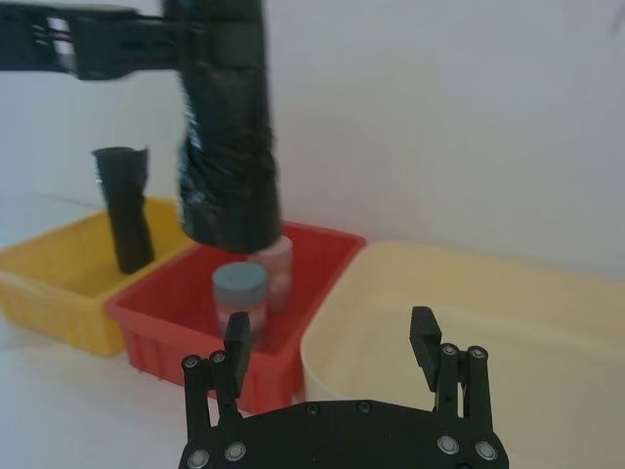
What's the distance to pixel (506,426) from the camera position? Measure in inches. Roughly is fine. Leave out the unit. 12
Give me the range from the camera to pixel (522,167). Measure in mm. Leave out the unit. 421
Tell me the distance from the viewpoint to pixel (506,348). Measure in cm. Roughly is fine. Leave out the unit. 38
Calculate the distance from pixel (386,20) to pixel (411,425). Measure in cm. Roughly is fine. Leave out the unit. 43
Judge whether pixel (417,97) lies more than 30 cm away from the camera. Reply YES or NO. YES
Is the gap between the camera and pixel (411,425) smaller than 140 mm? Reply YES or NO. YES
